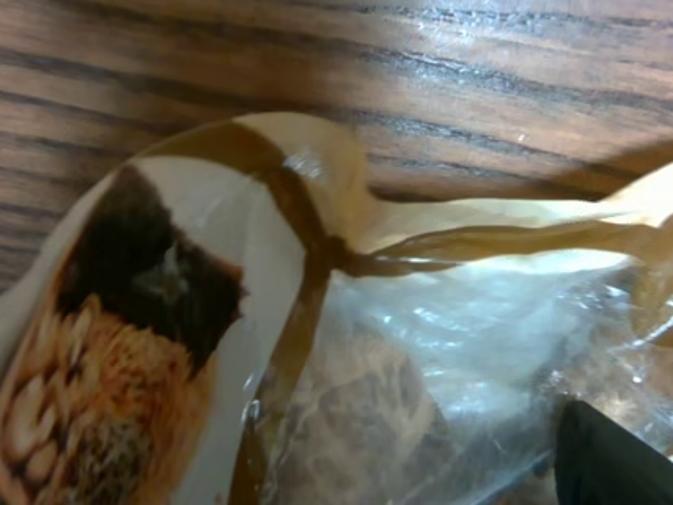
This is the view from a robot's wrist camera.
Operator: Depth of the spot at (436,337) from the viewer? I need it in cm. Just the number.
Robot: 8.9
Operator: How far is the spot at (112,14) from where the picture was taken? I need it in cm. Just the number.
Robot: 7.6
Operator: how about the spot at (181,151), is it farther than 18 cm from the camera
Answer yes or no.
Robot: No.
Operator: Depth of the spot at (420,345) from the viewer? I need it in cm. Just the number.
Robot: 8.9
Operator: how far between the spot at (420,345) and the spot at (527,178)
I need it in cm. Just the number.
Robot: 3.4
